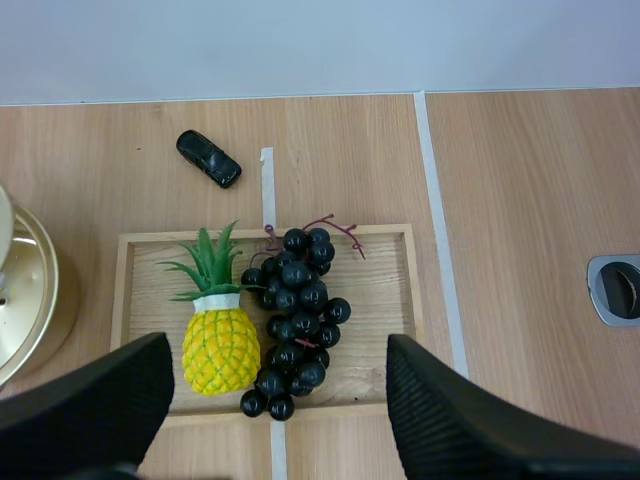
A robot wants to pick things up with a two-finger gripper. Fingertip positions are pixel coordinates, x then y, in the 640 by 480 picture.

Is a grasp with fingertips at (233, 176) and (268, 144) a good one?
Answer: No

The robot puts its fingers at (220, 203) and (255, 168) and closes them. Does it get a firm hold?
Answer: No

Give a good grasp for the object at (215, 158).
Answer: [[193, 180], [227, 144]]

